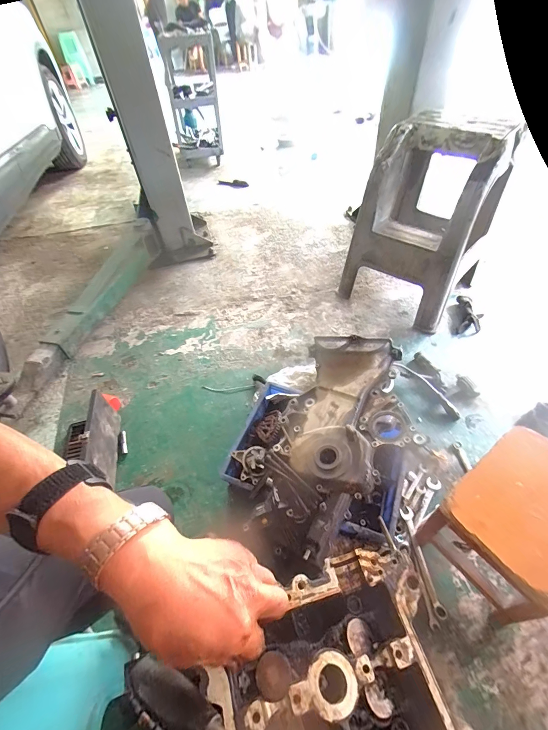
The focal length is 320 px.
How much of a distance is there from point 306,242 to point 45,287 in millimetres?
1316

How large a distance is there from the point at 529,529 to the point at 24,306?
6.134 feet

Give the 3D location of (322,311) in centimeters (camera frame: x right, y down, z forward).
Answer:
(20.5, -22.6, 135.2)

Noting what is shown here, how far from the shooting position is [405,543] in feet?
2.598

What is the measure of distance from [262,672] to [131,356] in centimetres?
113.0

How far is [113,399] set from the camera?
1079mm

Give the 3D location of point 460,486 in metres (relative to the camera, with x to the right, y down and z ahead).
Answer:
(0.383, 0.249, 0.659)

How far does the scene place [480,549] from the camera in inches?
23.81

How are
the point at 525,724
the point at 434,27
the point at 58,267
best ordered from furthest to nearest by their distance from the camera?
the point at 58,267 > the point at 434,27 > the point at 525,724

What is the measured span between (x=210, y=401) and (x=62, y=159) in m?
2.173

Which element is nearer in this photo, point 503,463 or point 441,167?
point 503,463

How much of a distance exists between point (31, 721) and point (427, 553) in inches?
31.16

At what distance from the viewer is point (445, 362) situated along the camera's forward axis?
1139 mm

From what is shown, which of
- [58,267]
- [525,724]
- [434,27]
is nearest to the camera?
[525,724]

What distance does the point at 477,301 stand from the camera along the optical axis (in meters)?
1.258

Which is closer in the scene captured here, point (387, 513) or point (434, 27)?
point (387, 513)

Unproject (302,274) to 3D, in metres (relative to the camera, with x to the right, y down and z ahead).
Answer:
(0.135, -0.428, 1.524)

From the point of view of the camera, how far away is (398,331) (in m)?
1.251

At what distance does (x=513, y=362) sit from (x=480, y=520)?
0.733 meters

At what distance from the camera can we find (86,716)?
0.512 meters

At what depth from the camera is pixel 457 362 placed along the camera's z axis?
114.0 cm

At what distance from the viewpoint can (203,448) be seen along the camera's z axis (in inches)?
38.41

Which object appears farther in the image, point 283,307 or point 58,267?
point 58,267
